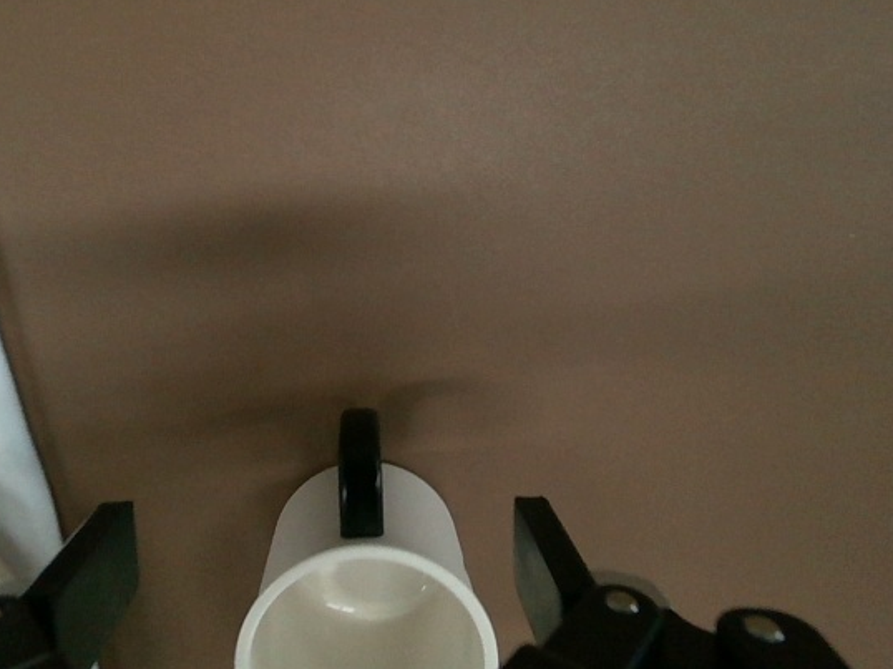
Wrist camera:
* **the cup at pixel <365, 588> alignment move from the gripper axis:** right 11 mm, down 110 mm
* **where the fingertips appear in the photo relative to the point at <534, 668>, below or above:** above
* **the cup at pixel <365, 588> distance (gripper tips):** 177 mm
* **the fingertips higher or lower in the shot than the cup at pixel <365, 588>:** higher
